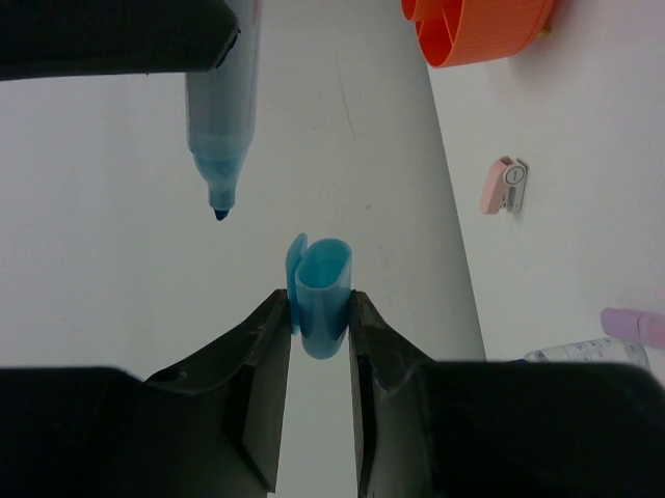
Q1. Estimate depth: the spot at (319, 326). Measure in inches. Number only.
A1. 5.0

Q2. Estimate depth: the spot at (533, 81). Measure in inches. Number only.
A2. 15.6

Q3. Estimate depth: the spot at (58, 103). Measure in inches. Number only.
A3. 29.3

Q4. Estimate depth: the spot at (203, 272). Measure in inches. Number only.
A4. 28.4

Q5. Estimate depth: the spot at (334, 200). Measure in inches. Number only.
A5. 29.2

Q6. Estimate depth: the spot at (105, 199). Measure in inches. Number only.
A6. 28.7

